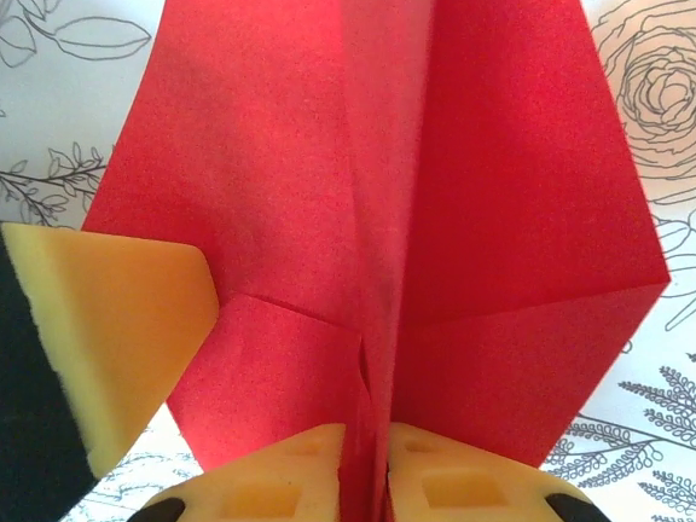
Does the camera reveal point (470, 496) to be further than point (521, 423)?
No

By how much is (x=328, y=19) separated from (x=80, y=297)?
65 millimetres

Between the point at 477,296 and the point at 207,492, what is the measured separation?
57mm

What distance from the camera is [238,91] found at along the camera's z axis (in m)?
0.093

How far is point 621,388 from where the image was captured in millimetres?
92

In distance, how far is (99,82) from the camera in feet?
0.318

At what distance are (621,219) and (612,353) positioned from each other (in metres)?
0.026

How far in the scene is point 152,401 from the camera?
2.81 inches

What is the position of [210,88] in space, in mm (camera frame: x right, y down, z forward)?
(-27, -34, 93)

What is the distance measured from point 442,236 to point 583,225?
0.084 feet

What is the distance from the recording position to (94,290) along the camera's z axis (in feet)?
0.211

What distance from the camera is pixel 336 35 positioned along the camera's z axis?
0.291 feet

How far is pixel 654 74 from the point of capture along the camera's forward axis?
0.274 feet

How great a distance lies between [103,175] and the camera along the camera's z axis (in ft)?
0.328

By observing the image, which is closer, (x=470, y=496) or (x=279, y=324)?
(x=470, y=496)

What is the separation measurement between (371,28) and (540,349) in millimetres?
68

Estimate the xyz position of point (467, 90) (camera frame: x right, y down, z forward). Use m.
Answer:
(0.021, -0.031, 0.084)

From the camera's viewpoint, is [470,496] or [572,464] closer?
[470,496]

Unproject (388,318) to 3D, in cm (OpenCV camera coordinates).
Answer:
(0.7, 1.0, 8.6)

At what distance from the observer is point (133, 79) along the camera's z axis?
9.6 cm
